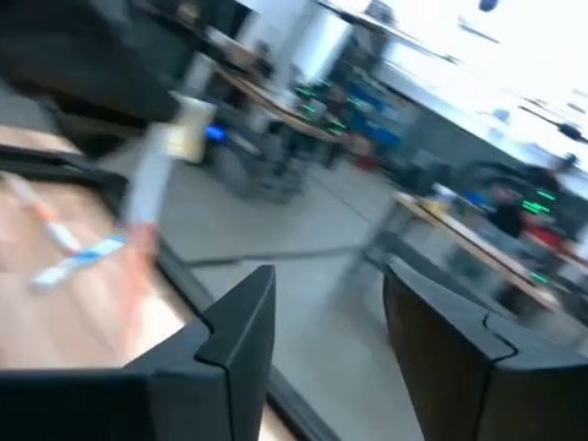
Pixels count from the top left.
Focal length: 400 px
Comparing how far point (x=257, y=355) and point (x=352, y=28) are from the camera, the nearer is point (x=257, y=355).
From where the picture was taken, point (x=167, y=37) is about 4.77 meters away.
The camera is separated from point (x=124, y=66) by 0.17 meters.
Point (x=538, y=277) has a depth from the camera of 2.73 meters.
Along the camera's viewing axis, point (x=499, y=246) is 2.91 meters out.
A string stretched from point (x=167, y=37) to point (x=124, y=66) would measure 5.28 meters.
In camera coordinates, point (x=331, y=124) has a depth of 3.78 meters.
